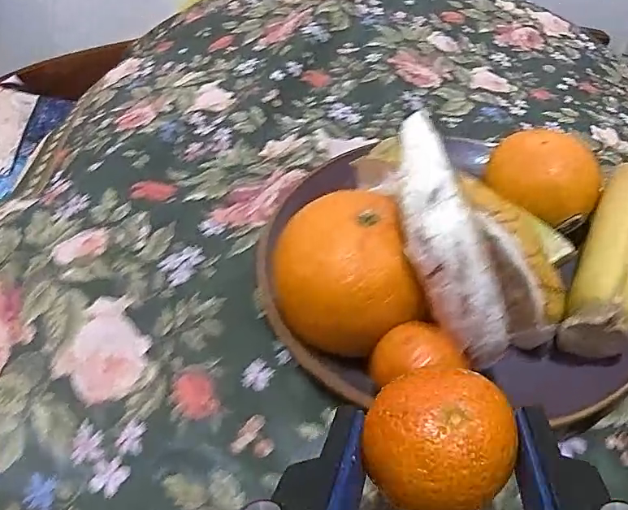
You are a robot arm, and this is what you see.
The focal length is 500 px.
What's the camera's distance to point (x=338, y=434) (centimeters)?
Roughly 10.4 cm.
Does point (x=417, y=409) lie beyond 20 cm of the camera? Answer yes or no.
No.
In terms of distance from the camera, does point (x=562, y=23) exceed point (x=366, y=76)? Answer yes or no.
Yes.
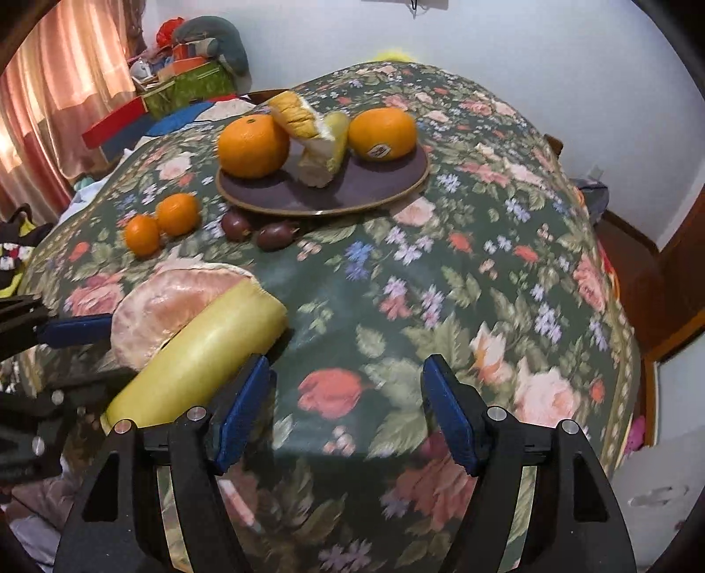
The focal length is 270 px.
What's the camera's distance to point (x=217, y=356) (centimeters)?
Roughly 10.4 cm.
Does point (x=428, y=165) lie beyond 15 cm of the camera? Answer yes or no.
Yes.
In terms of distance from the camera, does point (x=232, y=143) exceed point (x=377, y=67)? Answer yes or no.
No.
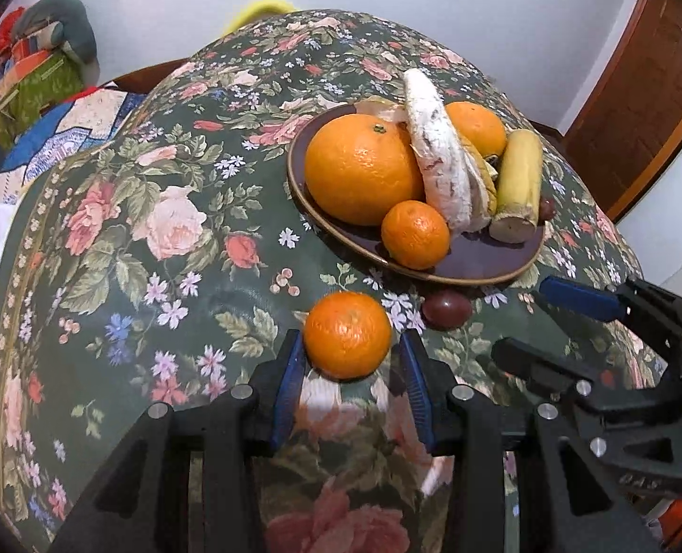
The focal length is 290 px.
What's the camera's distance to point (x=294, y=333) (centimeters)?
Roughly 11.5 cm.
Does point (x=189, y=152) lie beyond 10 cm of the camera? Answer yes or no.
Yes.
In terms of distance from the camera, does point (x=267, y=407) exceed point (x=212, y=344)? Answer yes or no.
No.
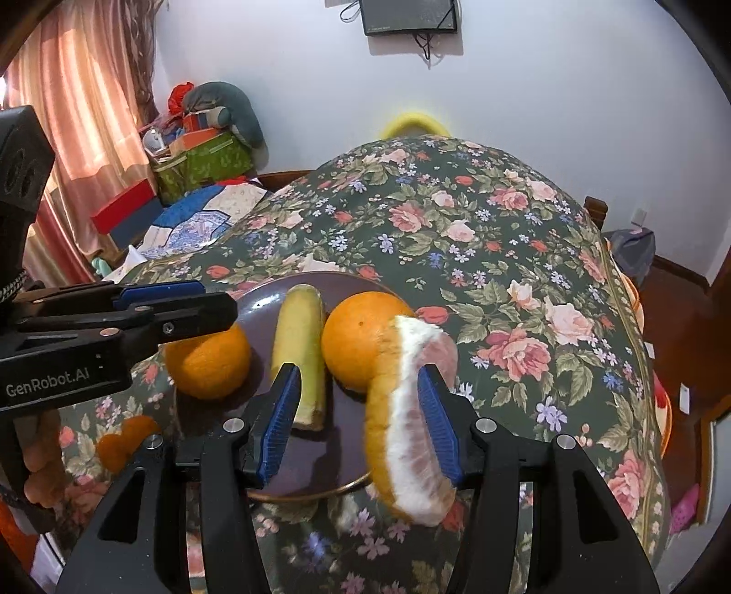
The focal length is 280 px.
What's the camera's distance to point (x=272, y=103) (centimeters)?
Roughly 122.5 cm.
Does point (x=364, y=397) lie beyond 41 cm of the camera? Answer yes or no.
No.
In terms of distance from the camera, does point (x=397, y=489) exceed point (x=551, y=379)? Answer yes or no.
No.
